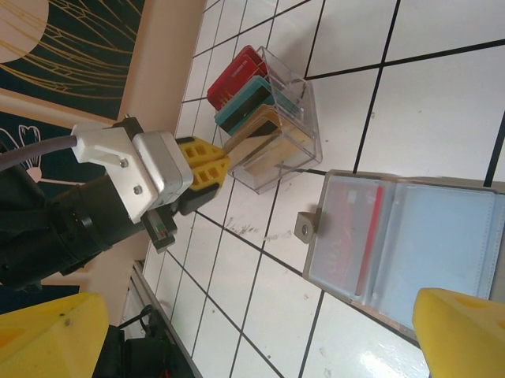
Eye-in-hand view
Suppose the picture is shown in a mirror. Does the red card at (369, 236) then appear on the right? no
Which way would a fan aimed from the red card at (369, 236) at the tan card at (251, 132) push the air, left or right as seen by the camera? left
